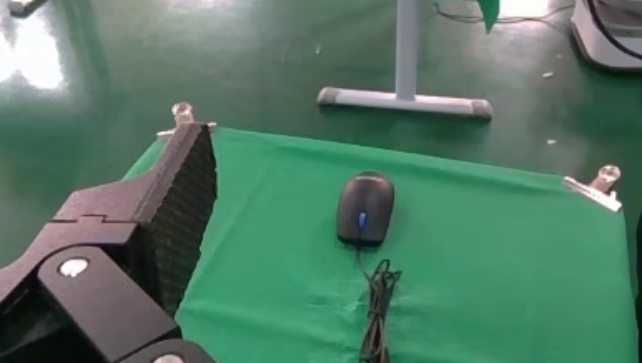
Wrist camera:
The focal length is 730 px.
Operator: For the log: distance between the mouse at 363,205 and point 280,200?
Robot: ~11 cm
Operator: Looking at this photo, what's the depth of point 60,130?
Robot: ~250 cm
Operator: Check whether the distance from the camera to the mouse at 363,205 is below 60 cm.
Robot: No
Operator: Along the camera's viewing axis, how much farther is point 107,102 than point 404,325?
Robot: ~191 cm
